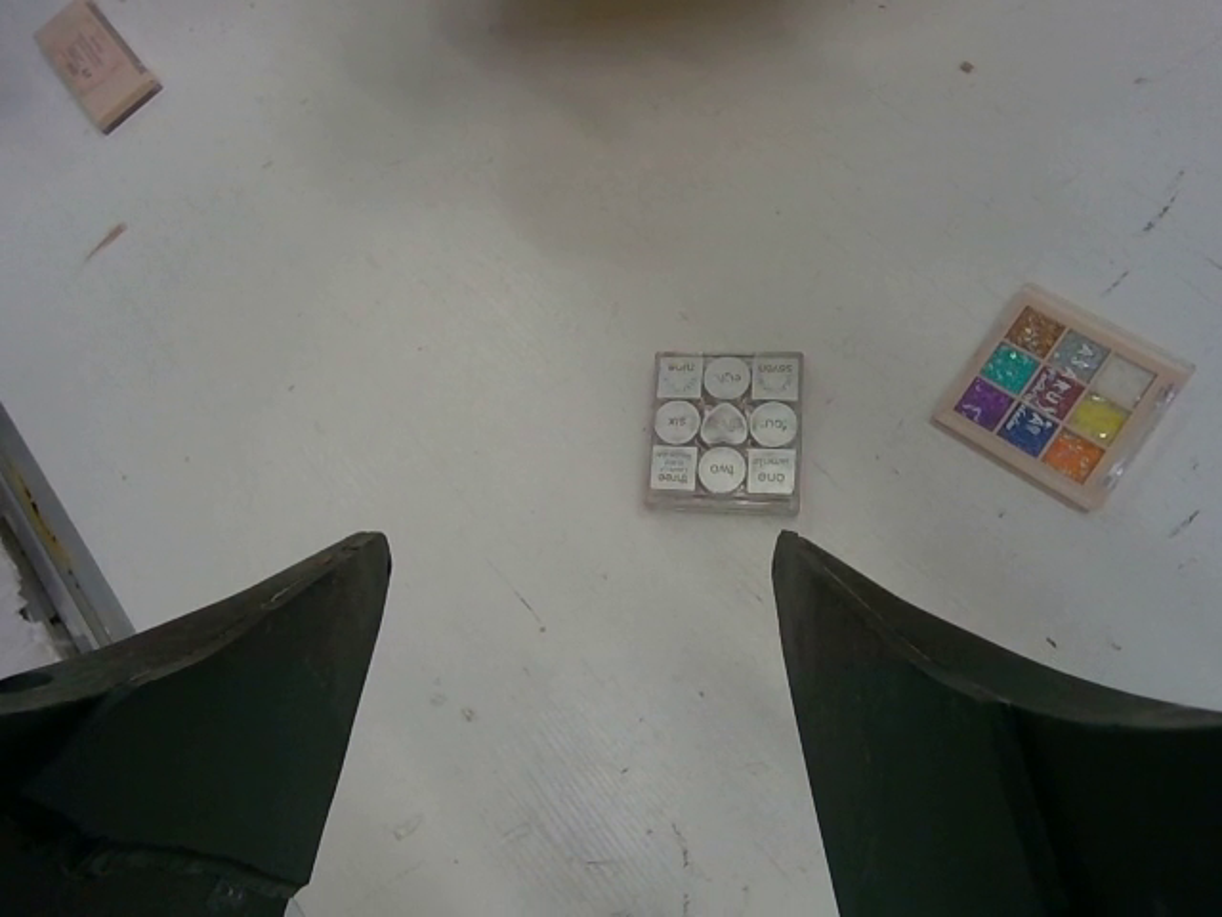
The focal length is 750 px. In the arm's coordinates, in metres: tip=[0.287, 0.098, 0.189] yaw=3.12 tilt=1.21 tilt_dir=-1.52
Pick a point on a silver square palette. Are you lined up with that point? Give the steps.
Silver square palette: pixel (726, 430)
Where the gripper would land, going straight down: (673, 636)
Gap right in the picture ≈ 0.025 m
Gap up in the picture ≈ 0.085 m
Picture right, in the arm's axes = (cos(yaw), sin(yaw)) = (cos(3.12), sin(3.12)) = (-1.000, 0.022)
Picture up, in the arm's axes = (-sin(yaw), cos(yaw)) = (-0.022, -1.000)
Move = gap right · picture right + gap up · picture up = 0.025 · (-1.000, 0.022) + 0.085 · (-0.022, -1.000) = (-0.027, -0.084) m
New position = tip + move = (0.287, 0.098) + (-0.027, -0.084) = (0.260, 0.014) m
Length of the move = √((-0.027)² + (-0.084)²) = 0.088 m
Lined up (within 0.02 m)? 0.088 ≥ 0.02, so no
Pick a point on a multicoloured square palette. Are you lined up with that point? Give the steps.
Multicoloured square palette: pixel (1060, 396)
Where the gripper would land, going straight down: (673, 636)
Gap right in the picture ≈ 0.160 m
Gap up in the picture ≈ 0.092 m
Picture right, in the arm's axes = (cos(yaw), sin(yaw)) = (cos(3.12), sin(3.12)) = (-1.000, 0.022)
Picture up, in the arm's axes = (-sin(yaw), cos(yaw)) = (-0.022, -1.000)
Move = gap right · picture right + gap up · picture up = 0.160 · (-1.000, 0.022) + 0.092 · (-0.022, -1.000) = (-0.162, -0.088) m
New position = tip + move = (0.287, 0.098) + (-0.162, -0.088) = (0.125, 0.010) m
Length of the move = √((-0.162)² + (-0.088)²) = 0.184 m
Lined up (within 0.02 m)? 0.184 ≥ 0.02, so no
